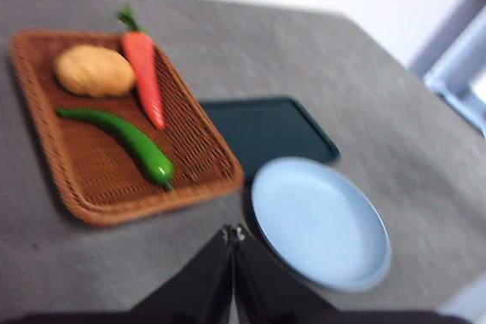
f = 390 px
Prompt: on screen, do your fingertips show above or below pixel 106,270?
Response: above

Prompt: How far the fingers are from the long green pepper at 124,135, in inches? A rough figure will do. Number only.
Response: 14

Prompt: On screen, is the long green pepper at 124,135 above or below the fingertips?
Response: above

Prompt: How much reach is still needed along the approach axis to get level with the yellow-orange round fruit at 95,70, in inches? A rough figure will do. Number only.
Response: 14

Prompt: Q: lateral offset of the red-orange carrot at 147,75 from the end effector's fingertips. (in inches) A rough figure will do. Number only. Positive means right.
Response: -4

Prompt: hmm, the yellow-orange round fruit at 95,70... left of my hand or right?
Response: left

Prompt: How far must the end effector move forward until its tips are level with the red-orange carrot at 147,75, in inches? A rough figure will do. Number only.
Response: 16

